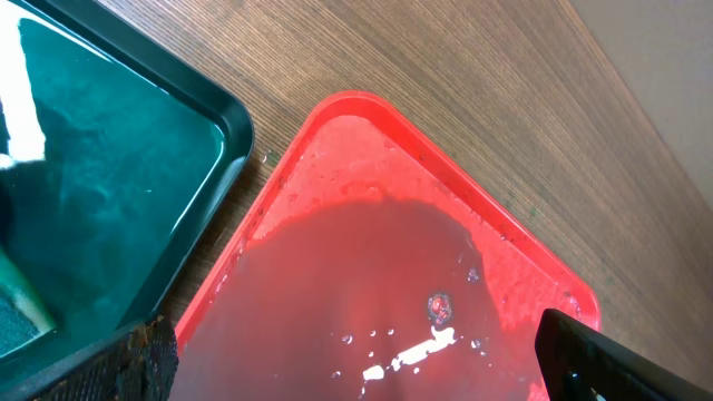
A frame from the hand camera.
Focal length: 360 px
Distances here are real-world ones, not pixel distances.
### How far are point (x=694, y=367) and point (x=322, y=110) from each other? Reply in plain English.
approx 71.8 centimeters

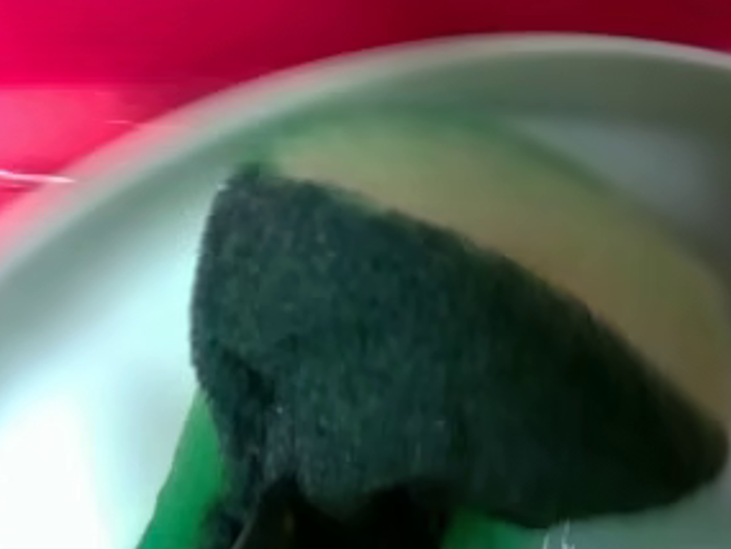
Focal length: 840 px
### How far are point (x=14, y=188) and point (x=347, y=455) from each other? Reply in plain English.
approx 4.9 centimeters

